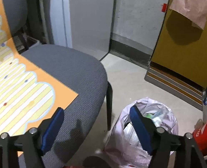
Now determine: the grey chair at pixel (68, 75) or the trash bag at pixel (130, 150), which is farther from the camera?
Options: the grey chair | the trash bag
the trash bag
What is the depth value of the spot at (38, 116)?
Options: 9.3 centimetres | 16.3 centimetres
16.3 centimetres
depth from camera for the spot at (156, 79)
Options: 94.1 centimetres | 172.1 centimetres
94.1 centimetres
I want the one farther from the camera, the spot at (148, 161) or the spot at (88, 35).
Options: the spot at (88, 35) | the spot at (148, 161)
the spot at (88, 35)
